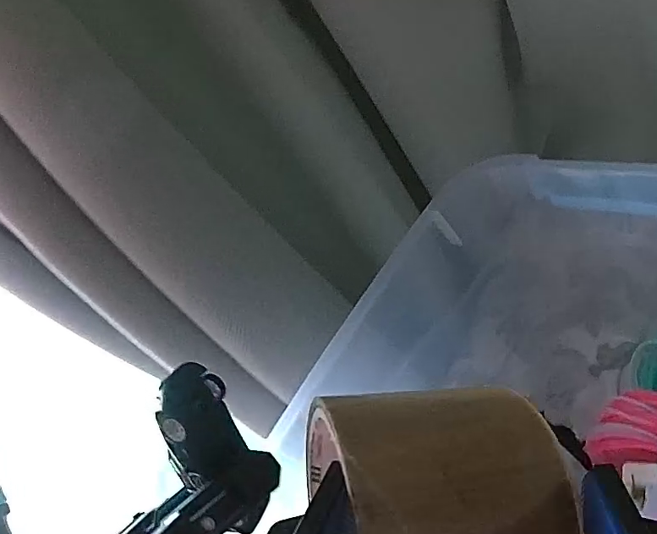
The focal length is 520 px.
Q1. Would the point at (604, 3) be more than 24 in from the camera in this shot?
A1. no

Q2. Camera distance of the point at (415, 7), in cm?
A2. 33.5 cm

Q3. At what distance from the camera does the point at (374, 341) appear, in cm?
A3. 30.4 cm

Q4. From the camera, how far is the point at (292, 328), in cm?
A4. 33.6 cm

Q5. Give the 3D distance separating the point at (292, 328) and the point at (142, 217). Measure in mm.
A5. 123 mm

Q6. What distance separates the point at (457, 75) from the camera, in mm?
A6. 372 mm

